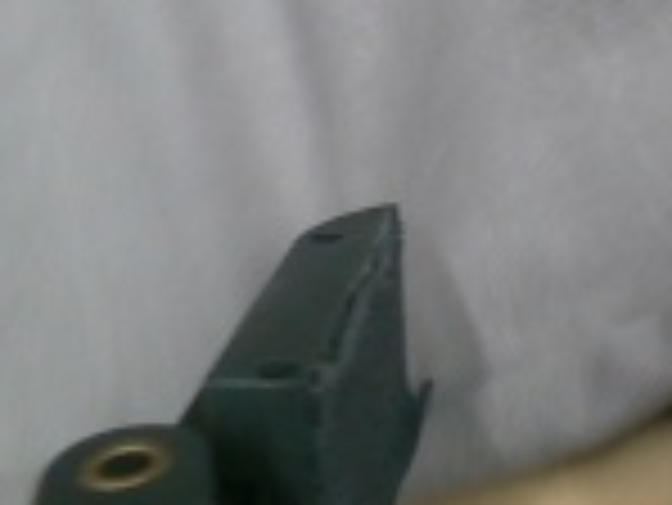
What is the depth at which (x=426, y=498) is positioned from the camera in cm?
12.5

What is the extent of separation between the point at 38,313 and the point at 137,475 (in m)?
0.092

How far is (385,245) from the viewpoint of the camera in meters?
0.096

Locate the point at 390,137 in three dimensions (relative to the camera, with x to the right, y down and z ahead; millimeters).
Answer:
(8, -17, 146)

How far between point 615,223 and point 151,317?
0.223 ft

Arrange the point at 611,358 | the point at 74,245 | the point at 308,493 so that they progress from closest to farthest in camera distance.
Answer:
the point at 308,493
the point at 611,358
the point at 74,245

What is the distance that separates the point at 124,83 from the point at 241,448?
0.110m

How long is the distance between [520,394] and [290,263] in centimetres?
4.1

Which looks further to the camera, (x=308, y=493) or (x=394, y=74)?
(x=394, y=74)

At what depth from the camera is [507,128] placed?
135mm

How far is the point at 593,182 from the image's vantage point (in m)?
0.127

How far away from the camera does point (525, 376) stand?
12.1 cm

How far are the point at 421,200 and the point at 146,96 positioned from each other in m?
0.056

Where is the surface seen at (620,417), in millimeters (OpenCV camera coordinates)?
(35, 20, 117)

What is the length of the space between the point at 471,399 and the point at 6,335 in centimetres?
7.3

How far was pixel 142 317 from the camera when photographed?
0.491 ft

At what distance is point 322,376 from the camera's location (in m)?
0.074

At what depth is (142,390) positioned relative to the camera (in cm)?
14.4

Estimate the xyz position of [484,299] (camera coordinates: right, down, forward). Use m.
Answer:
(0.019, 0.006, 0.126)

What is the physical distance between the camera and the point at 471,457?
0.121 meters

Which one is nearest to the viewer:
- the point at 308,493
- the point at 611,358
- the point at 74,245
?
the point at 308,493

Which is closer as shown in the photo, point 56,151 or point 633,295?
point 633,295
